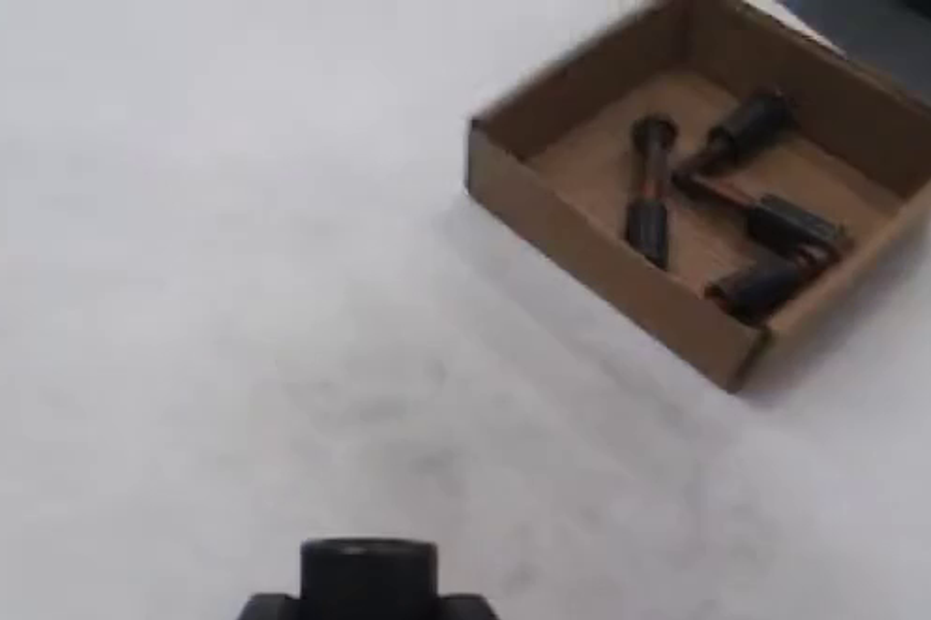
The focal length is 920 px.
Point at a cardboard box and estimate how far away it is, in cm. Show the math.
Pixel: (873, 158)
Endpoints: (573, 53), (863, 272)
Span in pixels = √((863 − 573)² + (272 − 53)²) = 363 px
Physical span ≈ 16.0 cm
Distance from the camera = focal length × physical span ÷ span in pixels = 920 × 16.0 ÷ 363 = 40.6 cm
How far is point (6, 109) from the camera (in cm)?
45.4
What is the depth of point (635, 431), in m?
0.360
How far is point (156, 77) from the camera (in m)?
0.468
